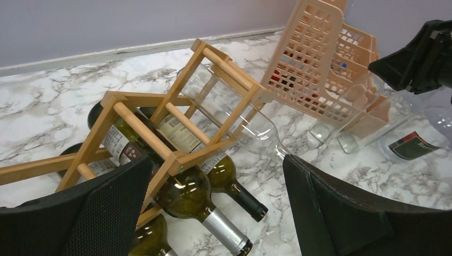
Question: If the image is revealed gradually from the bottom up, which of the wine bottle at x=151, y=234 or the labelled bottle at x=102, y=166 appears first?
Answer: the wine bottle

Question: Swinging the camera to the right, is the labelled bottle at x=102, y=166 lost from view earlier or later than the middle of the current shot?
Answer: earlier

